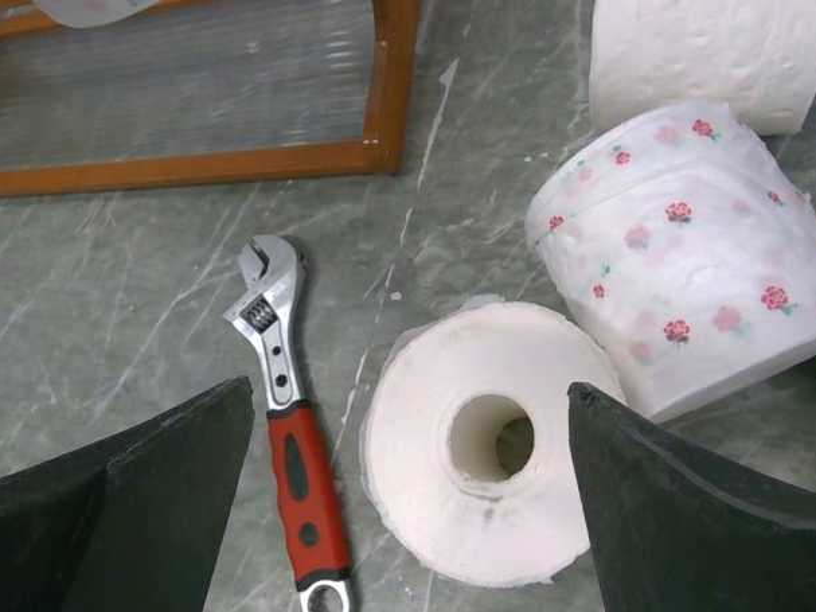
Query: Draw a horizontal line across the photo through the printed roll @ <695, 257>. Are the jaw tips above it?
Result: No
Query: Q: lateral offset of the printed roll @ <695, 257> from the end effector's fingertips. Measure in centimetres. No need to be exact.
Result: Right by 11 centimetres
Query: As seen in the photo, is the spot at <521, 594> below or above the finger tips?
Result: Below
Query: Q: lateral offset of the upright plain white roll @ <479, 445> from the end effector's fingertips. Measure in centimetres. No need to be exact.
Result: Right by 3 centimetres
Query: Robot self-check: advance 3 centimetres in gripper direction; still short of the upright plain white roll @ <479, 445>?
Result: Yes
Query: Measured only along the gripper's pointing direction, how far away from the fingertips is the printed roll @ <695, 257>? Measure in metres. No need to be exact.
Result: Around 0.08 metres
